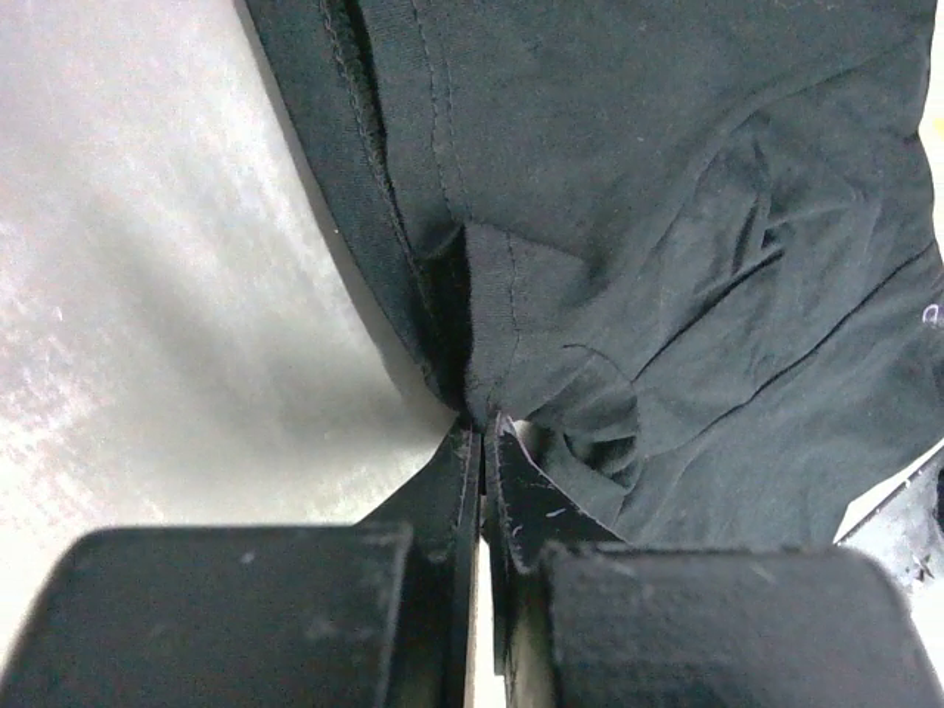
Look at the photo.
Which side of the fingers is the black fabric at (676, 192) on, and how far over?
right: 5.1 centimetres

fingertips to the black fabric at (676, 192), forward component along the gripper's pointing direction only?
5.1 centimetres

